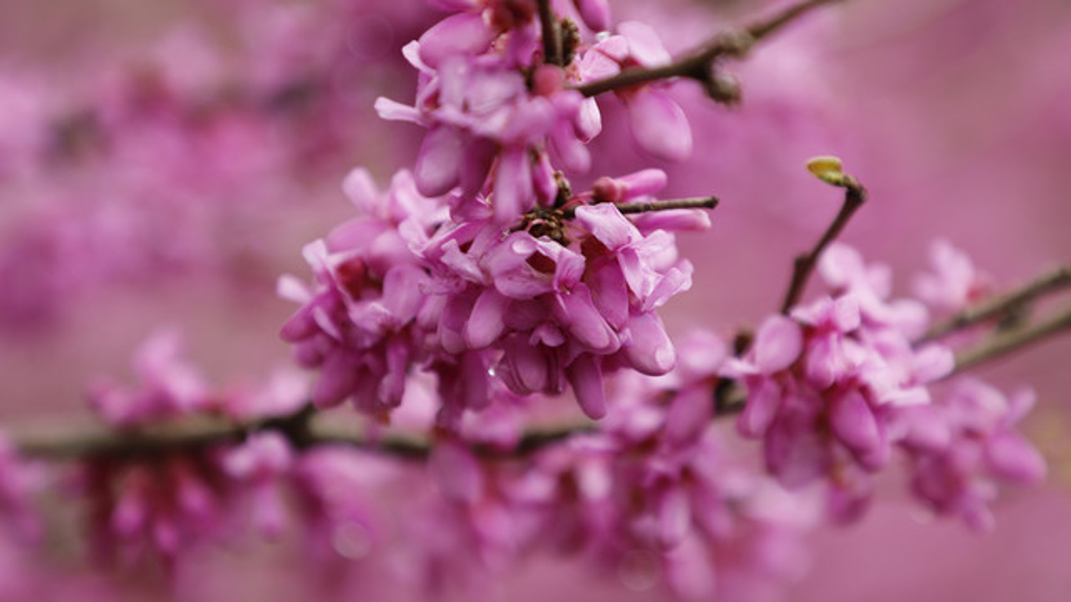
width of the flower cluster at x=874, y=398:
4.1 centimeters
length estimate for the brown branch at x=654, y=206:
2.0 centimeters
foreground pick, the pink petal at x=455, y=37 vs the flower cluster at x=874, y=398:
the pink petal
